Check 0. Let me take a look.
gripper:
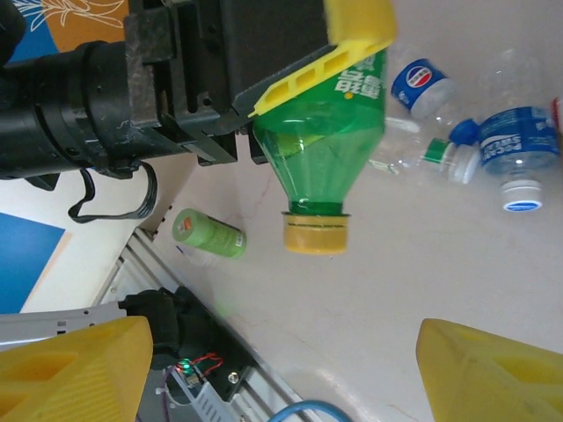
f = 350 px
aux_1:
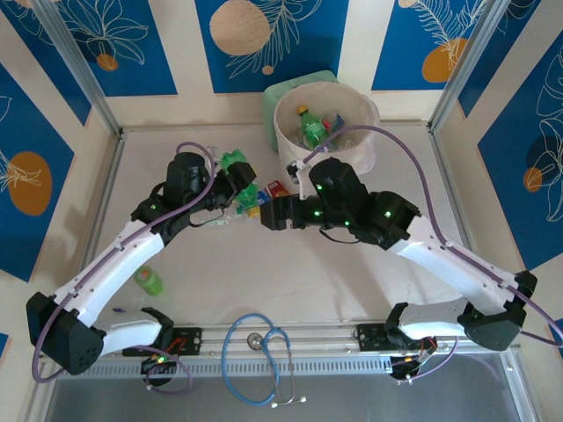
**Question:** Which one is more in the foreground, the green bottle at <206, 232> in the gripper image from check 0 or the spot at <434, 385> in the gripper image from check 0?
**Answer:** The spot at <434, 385> in the gripper image from check 0

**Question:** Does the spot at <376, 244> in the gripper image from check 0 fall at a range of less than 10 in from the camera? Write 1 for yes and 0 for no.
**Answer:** 0

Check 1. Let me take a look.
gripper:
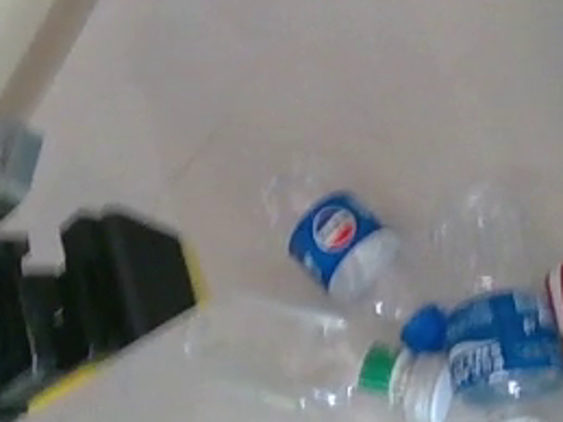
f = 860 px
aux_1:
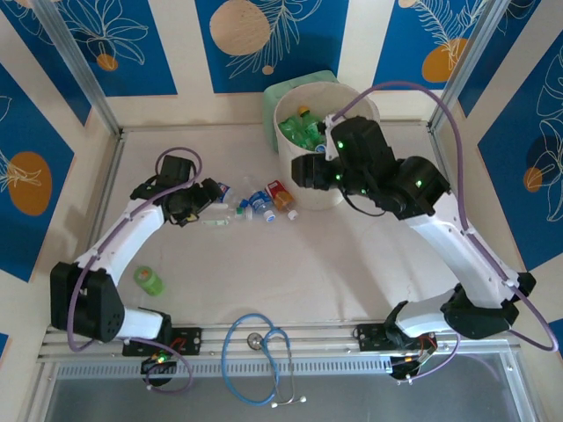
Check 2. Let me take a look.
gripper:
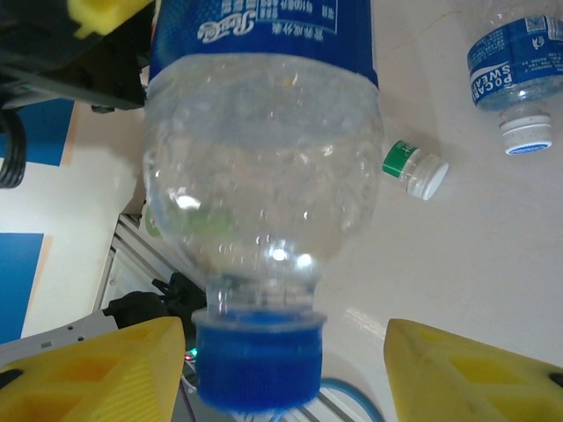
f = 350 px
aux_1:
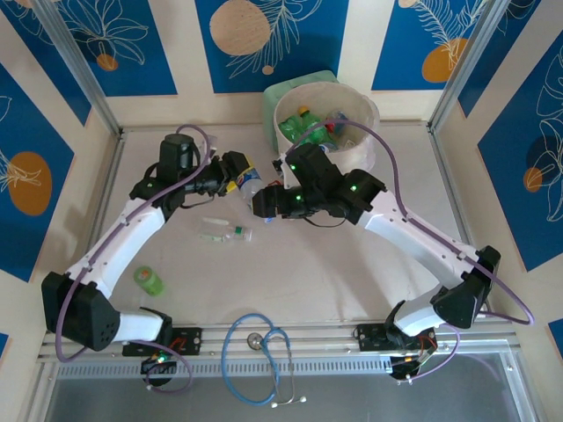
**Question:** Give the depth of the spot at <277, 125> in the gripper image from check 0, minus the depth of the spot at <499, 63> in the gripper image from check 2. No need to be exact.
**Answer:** -4 in

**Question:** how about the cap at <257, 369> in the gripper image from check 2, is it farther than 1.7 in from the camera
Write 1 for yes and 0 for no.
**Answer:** 1

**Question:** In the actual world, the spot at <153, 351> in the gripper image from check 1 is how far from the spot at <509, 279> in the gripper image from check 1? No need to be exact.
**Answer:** 10 in

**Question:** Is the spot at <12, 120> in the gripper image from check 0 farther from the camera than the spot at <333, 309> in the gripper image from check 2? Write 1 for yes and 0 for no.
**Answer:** 0

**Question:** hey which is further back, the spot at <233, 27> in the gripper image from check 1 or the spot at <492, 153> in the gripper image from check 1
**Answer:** The spot at <233, 27> in the gripper image from check 1

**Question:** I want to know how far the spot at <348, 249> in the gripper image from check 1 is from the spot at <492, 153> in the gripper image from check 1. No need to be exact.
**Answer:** 5 in

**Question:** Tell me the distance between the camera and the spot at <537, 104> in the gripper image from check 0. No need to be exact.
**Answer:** 13 in

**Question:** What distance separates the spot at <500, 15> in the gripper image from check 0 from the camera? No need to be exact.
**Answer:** 17 in

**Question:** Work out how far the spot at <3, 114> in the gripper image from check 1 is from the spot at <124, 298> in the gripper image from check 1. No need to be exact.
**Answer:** 21 in

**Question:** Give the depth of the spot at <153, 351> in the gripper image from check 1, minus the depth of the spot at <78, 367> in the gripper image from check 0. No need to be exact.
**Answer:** 21 in

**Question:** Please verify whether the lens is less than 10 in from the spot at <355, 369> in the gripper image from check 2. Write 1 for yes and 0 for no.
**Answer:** 0

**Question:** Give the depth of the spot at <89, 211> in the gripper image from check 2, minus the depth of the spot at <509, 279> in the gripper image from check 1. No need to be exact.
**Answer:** 5 in

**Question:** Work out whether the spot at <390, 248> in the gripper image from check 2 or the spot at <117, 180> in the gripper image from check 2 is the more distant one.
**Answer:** The spot at <117, 180> in the gripper image from check 2

